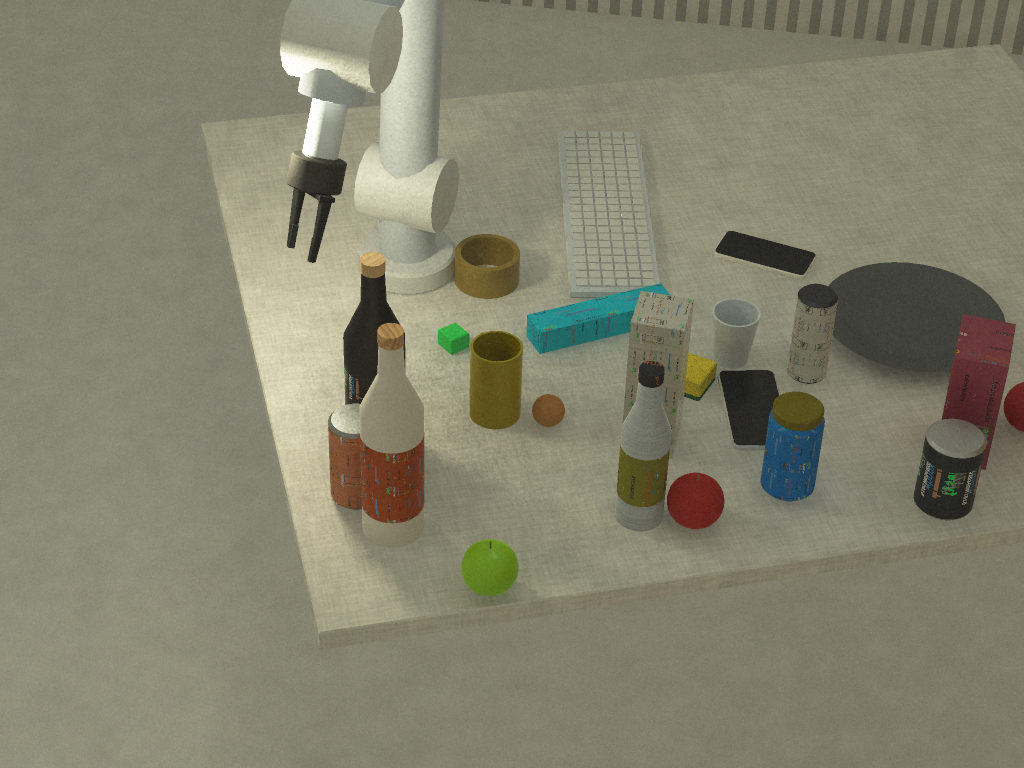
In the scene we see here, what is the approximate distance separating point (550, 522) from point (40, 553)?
154.2cm

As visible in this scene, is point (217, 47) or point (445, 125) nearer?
point (445, 125)

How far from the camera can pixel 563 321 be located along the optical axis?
9.054ft

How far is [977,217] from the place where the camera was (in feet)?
10.03

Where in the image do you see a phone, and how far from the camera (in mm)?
(748, 405), 2674 mm

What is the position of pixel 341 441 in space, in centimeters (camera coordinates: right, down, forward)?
(-20.6, 6.9, 243.6)

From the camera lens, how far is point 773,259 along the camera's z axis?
9.650ft

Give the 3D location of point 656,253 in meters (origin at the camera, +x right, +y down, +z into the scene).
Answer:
(0.212, -0.191, 2.960)

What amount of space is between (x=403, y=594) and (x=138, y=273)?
2.21m

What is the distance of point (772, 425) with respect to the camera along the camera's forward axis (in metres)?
2.48

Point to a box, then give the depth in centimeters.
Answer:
[979, 374], 251.0 centimeters

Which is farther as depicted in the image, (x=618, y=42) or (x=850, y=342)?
(x=618, y=42)

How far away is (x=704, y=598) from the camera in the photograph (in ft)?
12.08

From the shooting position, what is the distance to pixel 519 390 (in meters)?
2.62

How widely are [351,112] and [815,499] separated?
3.664 feet

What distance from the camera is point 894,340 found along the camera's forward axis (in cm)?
280.2

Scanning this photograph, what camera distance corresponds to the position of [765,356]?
2.77 m

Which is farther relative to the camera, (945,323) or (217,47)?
(217,47)

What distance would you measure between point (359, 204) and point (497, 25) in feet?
8.68
